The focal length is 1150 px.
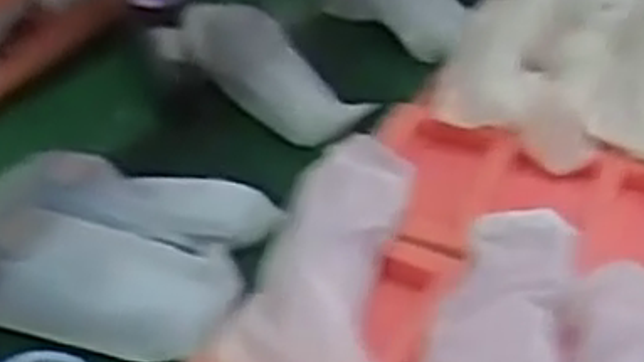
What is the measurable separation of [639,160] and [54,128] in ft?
1.49

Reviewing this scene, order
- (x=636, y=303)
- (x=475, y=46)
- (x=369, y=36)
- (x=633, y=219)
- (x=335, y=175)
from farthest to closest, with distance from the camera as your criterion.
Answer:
(x=369, y=36)
(x=475, y=46)
(x=633, y=219)
(x=335, y=175)
(x=636, y=303)

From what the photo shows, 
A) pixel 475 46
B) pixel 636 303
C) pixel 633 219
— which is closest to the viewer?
pixel 636 303

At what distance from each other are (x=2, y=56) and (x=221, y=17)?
18.2 centimetres

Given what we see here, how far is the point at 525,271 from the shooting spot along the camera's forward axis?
0.66 metres

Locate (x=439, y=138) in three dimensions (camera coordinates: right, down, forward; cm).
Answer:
(9.0, -3.2, 87.4)

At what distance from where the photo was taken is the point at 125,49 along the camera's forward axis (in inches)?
38.88

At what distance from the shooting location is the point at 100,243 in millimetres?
706

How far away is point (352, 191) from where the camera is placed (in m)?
0.70

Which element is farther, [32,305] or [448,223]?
[448,223]

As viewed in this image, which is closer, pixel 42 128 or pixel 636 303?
pixel 636 303

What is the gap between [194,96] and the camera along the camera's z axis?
3.169 feet

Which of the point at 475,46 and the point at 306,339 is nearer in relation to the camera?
the point at 306,339

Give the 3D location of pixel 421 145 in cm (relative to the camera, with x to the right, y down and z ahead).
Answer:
(7.6, -2.7, 87.4)

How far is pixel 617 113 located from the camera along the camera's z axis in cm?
85.1

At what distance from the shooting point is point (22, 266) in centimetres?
68.9

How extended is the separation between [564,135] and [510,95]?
0.05 m

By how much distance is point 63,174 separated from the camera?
75.7 centimetres

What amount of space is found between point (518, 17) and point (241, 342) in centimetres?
43.0

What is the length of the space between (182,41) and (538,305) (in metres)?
0.46

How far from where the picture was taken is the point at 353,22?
1083 mm

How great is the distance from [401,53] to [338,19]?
72 mm

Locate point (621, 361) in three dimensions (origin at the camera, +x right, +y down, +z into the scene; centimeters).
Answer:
(15.8, 9.5, 60.6)
